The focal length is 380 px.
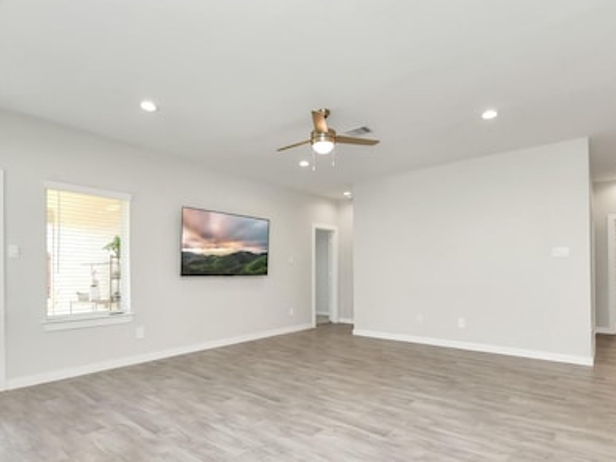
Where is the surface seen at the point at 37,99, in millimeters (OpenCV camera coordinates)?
(-2504, -1187, 3535)

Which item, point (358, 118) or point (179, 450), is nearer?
point (179, 450)

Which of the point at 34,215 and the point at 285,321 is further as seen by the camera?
the point at 285,321

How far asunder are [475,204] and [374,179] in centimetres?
171

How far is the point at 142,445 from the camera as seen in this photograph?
2.39m

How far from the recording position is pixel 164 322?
4.95 meters

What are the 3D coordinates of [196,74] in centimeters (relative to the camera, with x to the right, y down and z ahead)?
(-90, -123, 314)

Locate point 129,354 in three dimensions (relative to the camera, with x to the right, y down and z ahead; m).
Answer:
(-2.24, 1.56, 4.51)

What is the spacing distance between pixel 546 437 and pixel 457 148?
11.9ft

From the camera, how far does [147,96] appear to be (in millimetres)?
3509

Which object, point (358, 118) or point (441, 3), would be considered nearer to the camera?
point (441, 3)

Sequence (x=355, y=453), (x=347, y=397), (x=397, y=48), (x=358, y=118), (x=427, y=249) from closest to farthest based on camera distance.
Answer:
1. (x=355, y=453)
2. (x=397, y=48)
3. (x=347, y=397)
4. (x=358, y=118)
5. (x=427, y=249)

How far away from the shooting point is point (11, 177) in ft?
12.3

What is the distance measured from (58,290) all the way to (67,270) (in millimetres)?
258

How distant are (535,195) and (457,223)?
3.40 feet

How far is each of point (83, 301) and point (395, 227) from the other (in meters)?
4.67

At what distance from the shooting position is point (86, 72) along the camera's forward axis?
307 centimetres

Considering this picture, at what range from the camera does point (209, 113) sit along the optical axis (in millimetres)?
3893

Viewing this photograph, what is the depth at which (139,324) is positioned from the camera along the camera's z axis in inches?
184

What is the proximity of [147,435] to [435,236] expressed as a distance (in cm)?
482

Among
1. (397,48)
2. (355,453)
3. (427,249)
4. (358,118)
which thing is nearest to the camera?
(355,453)

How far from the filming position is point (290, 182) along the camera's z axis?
6.79 m

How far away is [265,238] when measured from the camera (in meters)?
6.48
